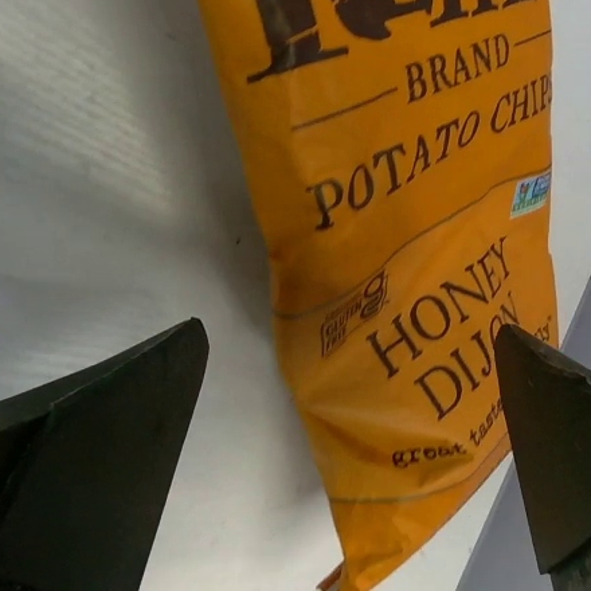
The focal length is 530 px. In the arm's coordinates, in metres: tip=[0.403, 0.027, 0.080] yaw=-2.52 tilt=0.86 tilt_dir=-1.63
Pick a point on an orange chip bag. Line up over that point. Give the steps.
Orange chip bag: pixel (387, 81)
Going straight down, the gripper lands at: (329, 324)
Offset right in the image ≈ 0.012 m
Offset up in the image ≈ 0.069 m
Image right, in the arm's axes = (cos(yaw), sin(yaw)) = (cos(-2.52), sin(-2.52)) = (-0.813, -0.582)
Image up, in the arm's axes = (-sin(yaw), cos(yaw)) = (0.582, -0.813)
Move = offset right * image right + offset up * image up = 0.012 * (-0.813, -0.582) + 0.069 * (0.582, -0.813) = (0.030, -0.063) m
New position = tip + move = (0.403, 0.027) + (0.030, -0.063) = (0.433, -0.036) m
Distance to move = sqrt(0.030^2 + (-0.063)^2) = 0.070 m
Already lined up (within 0.02 m)? 0.070 >= 0.02, so no
